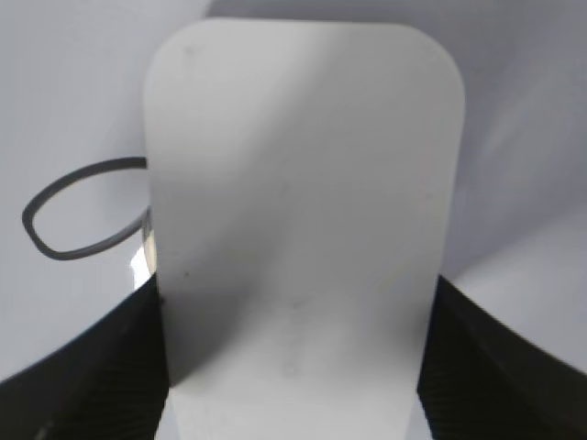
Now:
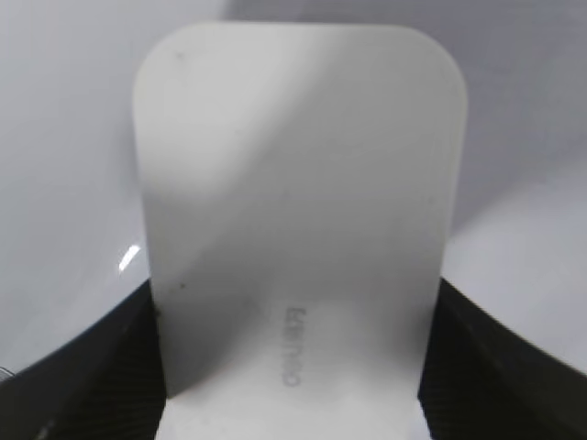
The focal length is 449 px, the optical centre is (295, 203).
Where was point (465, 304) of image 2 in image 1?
on the gripper
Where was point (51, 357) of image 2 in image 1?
on the gripper
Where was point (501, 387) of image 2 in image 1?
on the gripper
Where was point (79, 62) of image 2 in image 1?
out of view
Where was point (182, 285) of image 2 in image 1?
moved
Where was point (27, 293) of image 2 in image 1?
out of view
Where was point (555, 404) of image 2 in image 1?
on the gripper
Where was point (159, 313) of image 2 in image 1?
on the gripper
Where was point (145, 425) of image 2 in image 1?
on the gripper
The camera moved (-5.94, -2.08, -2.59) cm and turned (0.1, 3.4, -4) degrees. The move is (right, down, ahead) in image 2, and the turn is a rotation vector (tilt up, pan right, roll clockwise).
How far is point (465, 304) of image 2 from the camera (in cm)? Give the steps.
Match in image 1: it moves with the camera, so can't triangulate
Depth by eye ≈ 9.5 cm
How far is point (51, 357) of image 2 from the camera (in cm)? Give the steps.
Match in image 1: it moves with the camera, so can't triangulate
Depth by eye ≈ 7.9 cm
